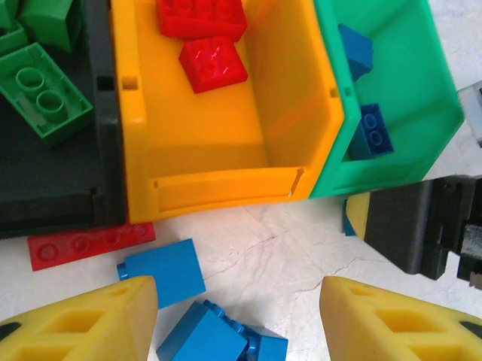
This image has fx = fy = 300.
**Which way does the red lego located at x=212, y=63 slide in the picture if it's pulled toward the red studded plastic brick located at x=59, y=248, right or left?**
left

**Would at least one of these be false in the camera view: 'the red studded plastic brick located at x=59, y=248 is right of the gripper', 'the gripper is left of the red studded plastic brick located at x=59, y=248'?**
yes

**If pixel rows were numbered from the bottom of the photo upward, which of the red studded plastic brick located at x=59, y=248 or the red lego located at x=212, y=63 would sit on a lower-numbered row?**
the red studded plastic brick

